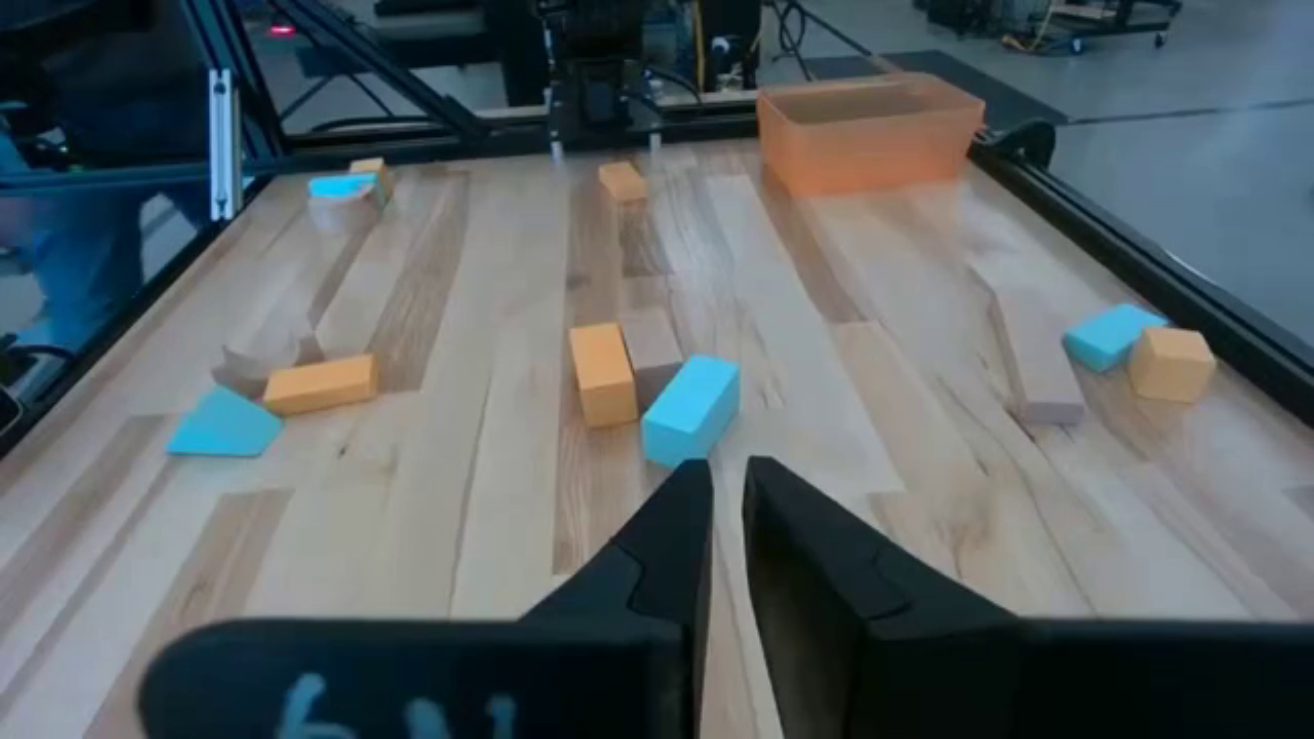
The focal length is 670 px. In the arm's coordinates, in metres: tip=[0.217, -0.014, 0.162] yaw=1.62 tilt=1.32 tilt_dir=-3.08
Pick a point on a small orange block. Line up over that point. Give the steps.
Small orange block: at (308, 389)
Spot straight below the gripper: below the picture
Gap right in the picture ≈ -0.230 m
Gap up in the picture ≈ 0.242 m
Picture right, in the arm's axes = (cos(yaw), sin(yaw)) = (cos(1.62), sin(1.62)) = (-0.049, 0.999)
Picture up, in the arm's axes = (-sin(yaw), cos(yaw)) = (-0.999, -0.049)
Move = gap right · picture right + gap up · picture up = -0.230 · (-0.049, 0.999) + 0.242 · (-0.999, -0.049) = (-0.230, -0.242) m
Goal = tip + move = (0.217, -0.014) + (-0.230, -0.242) = (-0.013, -0.256) m
Distance to move = √((-0.230)² + (-0.242)²) = 0.334 m
Already lined up (within 0.02 m)? 0.334 ≥ 0.02, so no
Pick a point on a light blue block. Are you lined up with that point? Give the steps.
Light blue block: at (1101, 339)
Spot straight below the gripper: below the picture
Gap right in the picture ≈ 0.247 m
Gap up in the picture ≈ 0.261 m
Picture right, in the arm's axes = (cos(yaw), sin(yaw)) = (cos(1.62), sin(1.62)) = (-0.049, 0.999)
Picture up, in the arm's axes = (-sin(yaw), cos(yaw)) = (-0.999, -0.049)
Move = gap right · picture right + gap up · picture up = 0.247 · (-0.049, 0.999) + 0.261 · (-0.999, -0.049) = (-0.273, 0.234) m
Goal = tip + move = (0.217, -0.014) + (-0.273, 0.234) = (-0.056, 0.220) m
Distance to move = √((-0.273)² + 0.234²) = 0.360 m
Lined up (within 0.02 m)? 0.360 ≥ 0.02, so no
